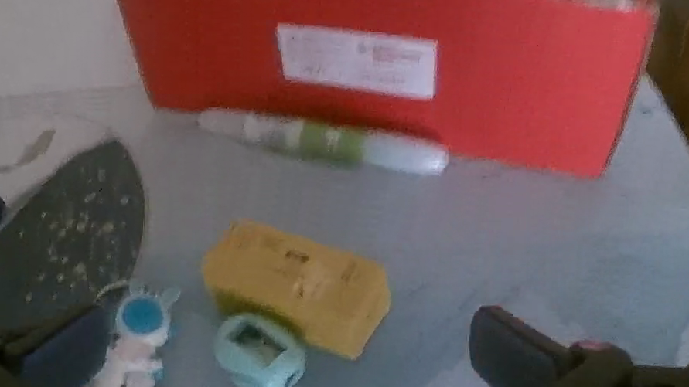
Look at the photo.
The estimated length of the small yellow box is 0.07 metres.
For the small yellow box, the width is 0.03 metres.
